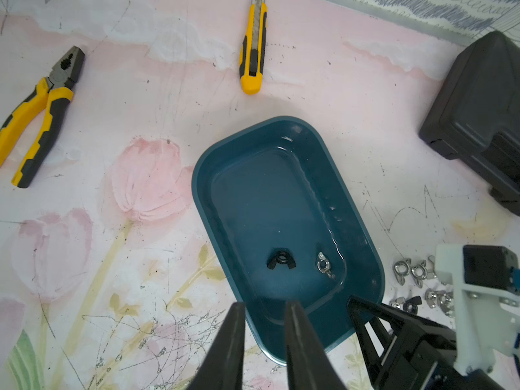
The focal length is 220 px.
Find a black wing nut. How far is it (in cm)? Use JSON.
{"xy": [282, 264], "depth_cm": 30.1}
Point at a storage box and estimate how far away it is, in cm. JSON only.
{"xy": [262, 189], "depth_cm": 31.2}
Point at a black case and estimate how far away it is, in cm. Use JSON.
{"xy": [511, 134], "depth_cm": 31.6}
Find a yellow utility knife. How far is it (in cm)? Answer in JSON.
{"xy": [252, 50], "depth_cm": 31.9}
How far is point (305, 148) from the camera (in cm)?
29.9
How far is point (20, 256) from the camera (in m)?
0.259
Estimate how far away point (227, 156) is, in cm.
28.5
